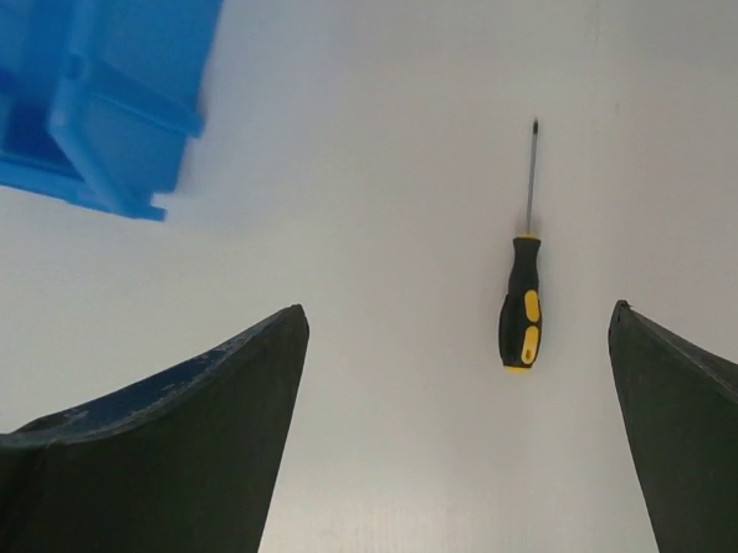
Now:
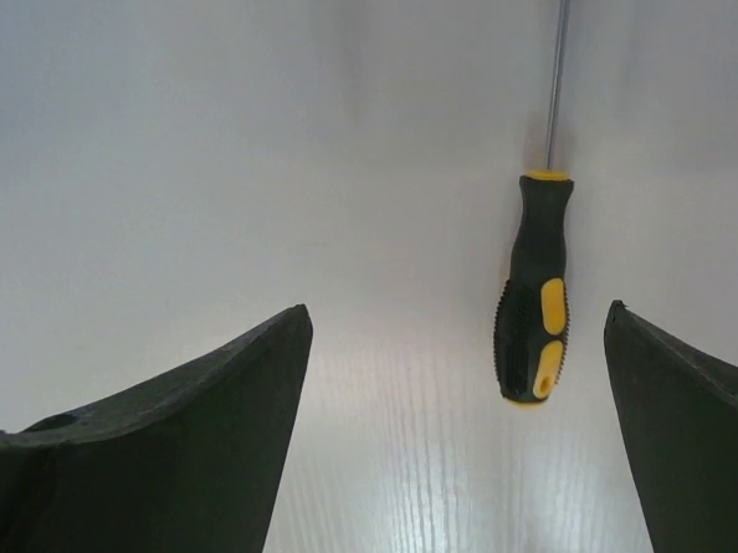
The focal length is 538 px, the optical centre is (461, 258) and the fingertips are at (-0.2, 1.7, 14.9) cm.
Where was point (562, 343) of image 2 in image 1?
[537, 327]
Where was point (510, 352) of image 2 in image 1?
[507, 335]
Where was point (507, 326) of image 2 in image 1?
[506, 319]
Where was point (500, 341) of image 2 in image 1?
[502, 329]
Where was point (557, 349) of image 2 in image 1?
[534, 331]
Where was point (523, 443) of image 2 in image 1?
[515, 396]
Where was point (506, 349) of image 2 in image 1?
[505, 334]
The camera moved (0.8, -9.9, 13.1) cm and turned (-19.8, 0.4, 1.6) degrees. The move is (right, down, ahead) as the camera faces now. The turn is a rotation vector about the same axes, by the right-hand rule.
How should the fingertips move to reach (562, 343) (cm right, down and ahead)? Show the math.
Match in image 1: (537, 327)
Lens distortion: small
Corrected for the turn = (537, 327) rotated by (19.8, -0.4, -1.6) degrees = (534, 137)
Disparity in y = 137 - 343 = -206 px
Pixels from centre = 137 - 258 = -121 px
Depth = (focal length × move down - pixels from centre × move ahead) / disparity = (538 × (-9.9) - (-121) × 13.1) / (-206) = (-5326.2 - (-1585.1)) / (-206) = -3741.1 / (-206) = 18.2 cm
Right of the camera = (x - centre x) × depth / focal length = (562 - 461) × 18.2 / 538 = 3.4 cm
Down from the camera = (y - centre y) × depth / focal length = (343 - 258) × 18.2 / 538 = 2.9 cm
Offset = (right, down, depth) - fingertips = (3.4, 2.9, 18.2) - (-0.2, 1.7, 14.9) = (3.6, 1.2, 3.3) cm
Between the fingers? no
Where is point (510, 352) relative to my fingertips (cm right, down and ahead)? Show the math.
Match in image 1: (507, 335)
Lens distortion: small
Corrected for the turn = (507, 335) rotated by (19.8, -0.4, -1.6) degrees = (503, 146)
Disparity in y = 146 - 352 = -206 px
Pixels from centre = 146 - 258 = -112 px
Depth = (focal length × move down - pixels from centre × move ahead) / disparity = (538 × (-9.9) - (-112) × 13.1) / (-206) = (-5326.2 - (-1467.2)) / (-206) = -3859 / (-206) = 18.7 cm
Right of the camera = (x - centre x) × depth / focal length = (510 - 461) × 18.7 / 538 = 1.7 cm
Down from the camera = (y - centre y) × depth / focal length = (352 - 258) × 18.7 / 538 = 3.3 cm
Offset = (right, down, depth) - fingertips = (1.7, 3.3, 18.7) - (-0.2, 1.7, 14.9) = (1.9, 1.6, 3.8) cm
Between the fingers? no
